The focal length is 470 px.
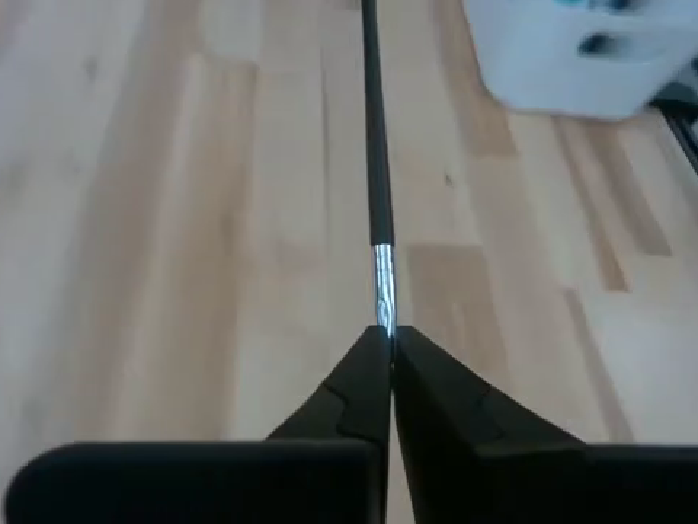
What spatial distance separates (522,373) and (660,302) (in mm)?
108

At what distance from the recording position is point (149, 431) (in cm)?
19.3

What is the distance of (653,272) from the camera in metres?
0.28

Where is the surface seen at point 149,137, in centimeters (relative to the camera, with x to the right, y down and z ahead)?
(-11.5, -7.2, 27.4)

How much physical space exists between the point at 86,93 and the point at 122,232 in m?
0.10

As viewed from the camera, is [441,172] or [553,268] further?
[441,172]

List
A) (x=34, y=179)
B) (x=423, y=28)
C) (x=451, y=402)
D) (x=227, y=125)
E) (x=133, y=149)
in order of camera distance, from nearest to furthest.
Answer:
(x=451, y=402) → (x=34, y=179) → (x=133, y=149) → (x=227, y=125) → (x=423, y=28)

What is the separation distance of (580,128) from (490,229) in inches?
5.23

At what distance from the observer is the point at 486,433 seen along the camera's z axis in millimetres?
60

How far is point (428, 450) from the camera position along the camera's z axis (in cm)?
7.6

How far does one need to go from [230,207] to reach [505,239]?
6.26 inches

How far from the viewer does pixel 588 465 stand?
3.5 centimetres

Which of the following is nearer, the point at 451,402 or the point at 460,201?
the point at 451,402

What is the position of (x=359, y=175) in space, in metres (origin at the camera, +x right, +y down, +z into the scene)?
(0.007, -0.052, 0.285)

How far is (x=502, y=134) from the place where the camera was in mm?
326

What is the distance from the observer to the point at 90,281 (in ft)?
0.73

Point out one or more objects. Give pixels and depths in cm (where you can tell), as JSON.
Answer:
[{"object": "tray", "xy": [592, 58], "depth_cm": 30.2}, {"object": "brush", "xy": [375, 160]}]

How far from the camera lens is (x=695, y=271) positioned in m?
0.29
